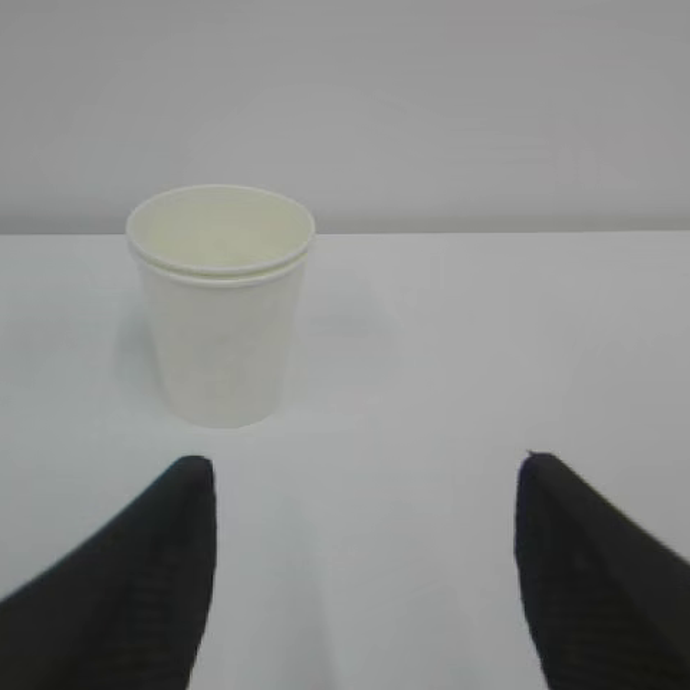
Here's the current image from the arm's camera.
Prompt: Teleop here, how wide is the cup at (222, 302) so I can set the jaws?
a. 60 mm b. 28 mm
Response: a

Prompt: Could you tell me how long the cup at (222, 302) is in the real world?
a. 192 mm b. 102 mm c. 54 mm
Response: b

